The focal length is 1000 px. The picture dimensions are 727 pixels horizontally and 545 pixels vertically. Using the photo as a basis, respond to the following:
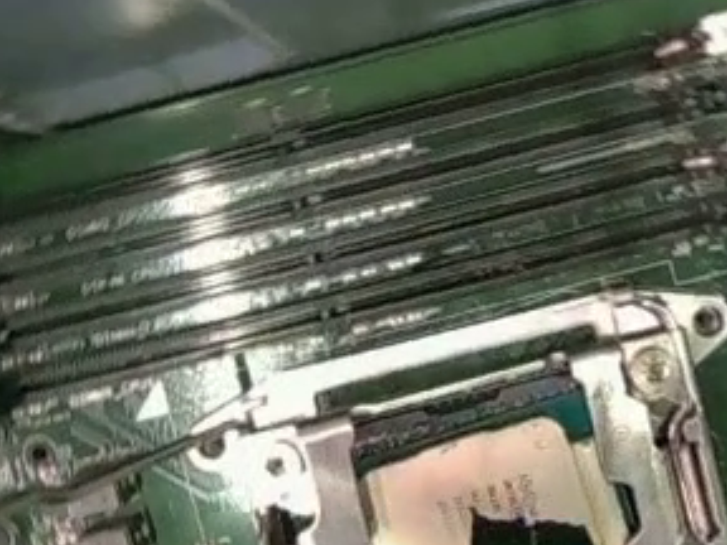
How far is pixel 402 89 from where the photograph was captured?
0.597ft

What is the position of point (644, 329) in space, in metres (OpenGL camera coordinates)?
(0.052, -0.010, -0.181)

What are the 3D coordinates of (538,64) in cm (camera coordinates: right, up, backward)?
(3.2, 3.8, -17.8)

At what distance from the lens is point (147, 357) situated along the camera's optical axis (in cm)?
19.4

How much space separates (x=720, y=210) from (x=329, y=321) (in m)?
0.07

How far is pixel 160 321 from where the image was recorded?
192 millimetres

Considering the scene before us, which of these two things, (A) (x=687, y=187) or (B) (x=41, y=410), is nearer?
(A) (x=687, y=187)

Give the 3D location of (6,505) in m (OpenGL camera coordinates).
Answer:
(-0.067, -0.044, -0.200)

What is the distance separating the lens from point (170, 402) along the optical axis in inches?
7.67

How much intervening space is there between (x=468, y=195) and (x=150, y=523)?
86mm

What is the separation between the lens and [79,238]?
0.19 m

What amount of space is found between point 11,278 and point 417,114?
0.265 ft

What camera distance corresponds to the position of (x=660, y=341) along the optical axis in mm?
178

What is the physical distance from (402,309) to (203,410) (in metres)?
0.04

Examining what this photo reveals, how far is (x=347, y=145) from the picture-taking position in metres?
0.18

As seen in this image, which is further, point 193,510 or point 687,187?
point 193,510

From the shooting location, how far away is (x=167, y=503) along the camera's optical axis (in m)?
0.20

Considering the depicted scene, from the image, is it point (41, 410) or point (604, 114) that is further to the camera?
point (41, 410)

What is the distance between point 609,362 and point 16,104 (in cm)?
11.3

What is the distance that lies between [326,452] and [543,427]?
39 mm

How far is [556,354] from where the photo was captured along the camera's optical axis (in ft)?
0.59
